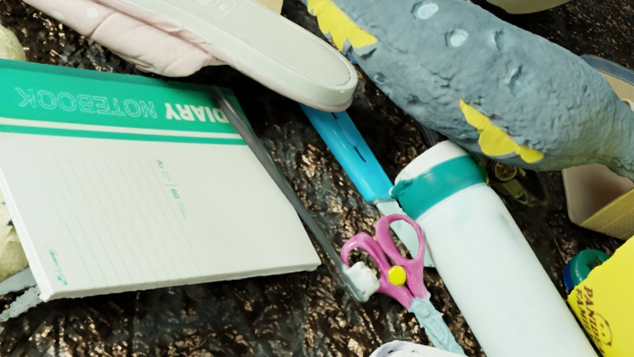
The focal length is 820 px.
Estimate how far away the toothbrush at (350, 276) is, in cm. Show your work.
Edges: (211, 93), (372, 295)
Physical span parallel to the image plane ≈ 17.4 cm
Span in pixels = √((372 − 211)² + (295 − 93)²) = 258 px
Distance from the camera = focal length × physical span ÷ span in pixels = 820 × 17.4 ÷ 258 = 55.3 cm
